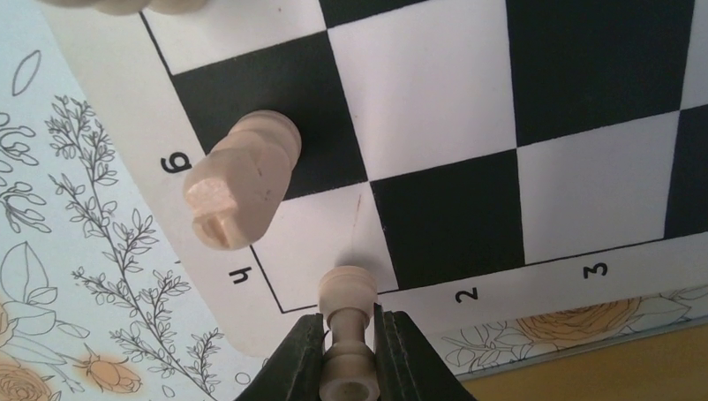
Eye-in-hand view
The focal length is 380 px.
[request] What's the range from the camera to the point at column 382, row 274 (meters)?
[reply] 0.111m
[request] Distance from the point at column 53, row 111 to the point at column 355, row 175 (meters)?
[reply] 0.075m
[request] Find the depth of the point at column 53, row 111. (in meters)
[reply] 0.090m
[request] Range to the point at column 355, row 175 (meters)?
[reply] 0.096m
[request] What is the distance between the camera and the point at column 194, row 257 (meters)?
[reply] 0.107m
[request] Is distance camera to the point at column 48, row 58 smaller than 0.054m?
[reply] Nope
